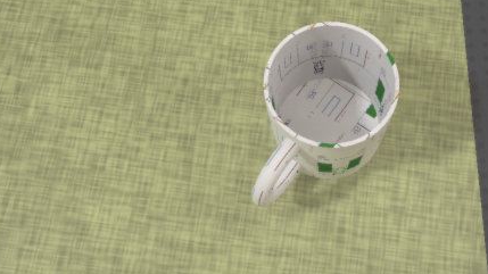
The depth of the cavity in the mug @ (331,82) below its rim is 6.7 centimeters.
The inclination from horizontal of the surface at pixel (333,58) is 88 degrees.
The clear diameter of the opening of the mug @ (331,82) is 6.7 centimeters.
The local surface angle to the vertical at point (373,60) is 1 degree.
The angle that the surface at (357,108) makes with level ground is 0 degrees.
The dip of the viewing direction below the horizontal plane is 71 degrees.
